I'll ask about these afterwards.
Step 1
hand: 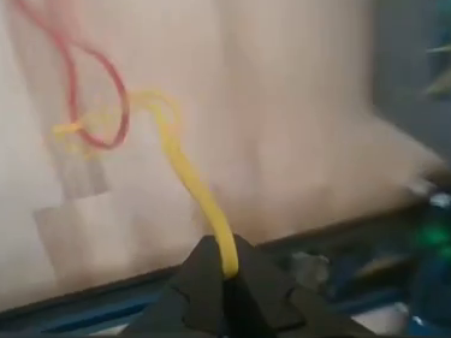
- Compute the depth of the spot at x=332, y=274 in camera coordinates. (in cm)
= 24.1
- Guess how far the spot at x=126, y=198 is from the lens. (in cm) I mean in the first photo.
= 22.4
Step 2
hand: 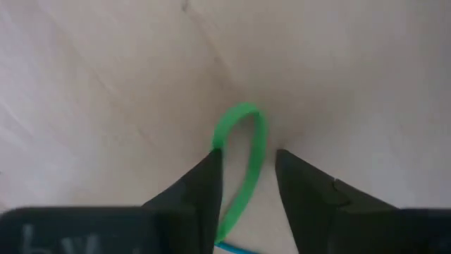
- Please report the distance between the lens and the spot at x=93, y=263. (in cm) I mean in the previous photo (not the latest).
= 23.5
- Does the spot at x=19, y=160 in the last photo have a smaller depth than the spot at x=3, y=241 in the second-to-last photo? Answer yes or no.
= Yes.
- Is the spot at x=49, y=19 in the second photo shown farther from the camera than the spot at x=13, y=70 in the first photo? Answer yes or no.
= No.
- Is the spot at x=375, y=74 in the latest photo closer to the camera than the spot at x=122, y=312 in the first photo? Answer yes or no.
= Yes.
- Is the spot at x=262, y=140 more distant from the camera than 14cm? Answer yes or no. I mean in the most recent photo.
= No.
